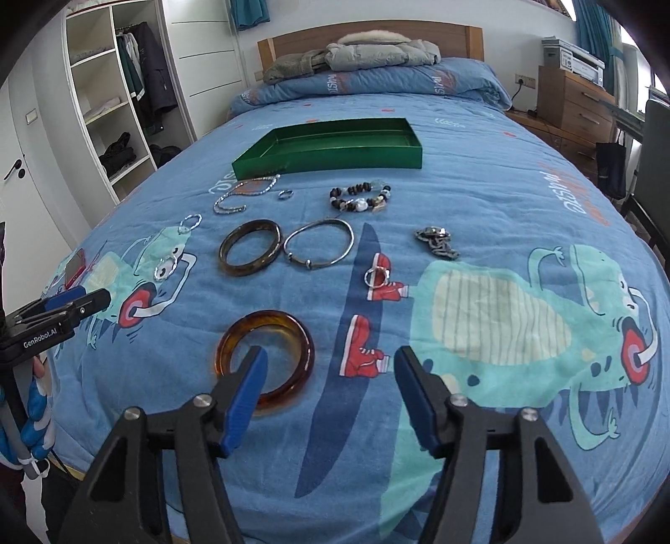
viewer distance to the surface at column 467, row 148:
39.7 cm
less depth (the surface at column 321, row 487 vs the blue cartoon-print bedspread located at column 481, row 201):
the surface at column 321, row 487
which farther the surface at column 156, row 217 vs the surface at column 157, row 131:
the surface at column 157, row 131
the surface at column 321, row 487 to the blue cartoon-print bedspread located at column 481, row 201 straight line:
32.9 cm
3D dist the surface at column 467, row 148 to the surface at column 157, row 131:
172.3 cm
closer to viewer the surface at column 311, row 478 vs the surface at column 225, row 316:
the surface at column 311, row 478
the surface at column 311, row 478 / the surface at column 225, row 316 distance:
15.1 cm
the surface at column 391, row 455 z distance from camera:
12.5 cm
